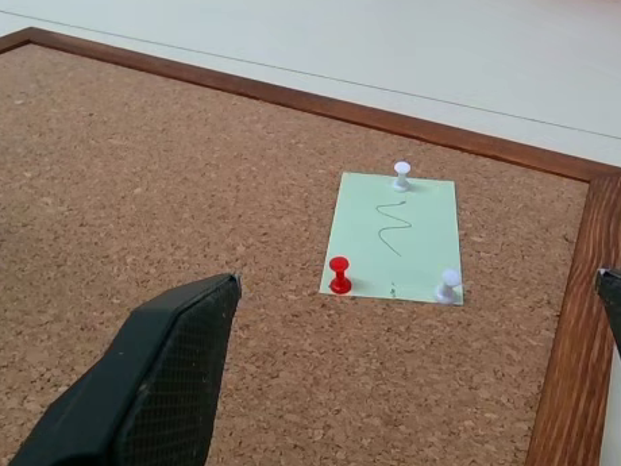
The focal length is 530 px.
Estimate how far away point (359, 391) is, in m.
0.157
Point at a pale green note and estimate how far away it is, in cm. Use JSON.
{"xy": [393, 238], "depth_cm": 20.8}
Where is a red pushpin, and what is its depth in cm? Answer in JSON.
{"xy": [342, 274], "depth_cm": 18.6}
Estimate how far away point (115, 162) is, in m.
0.244
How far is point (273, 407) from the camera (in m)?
0.151
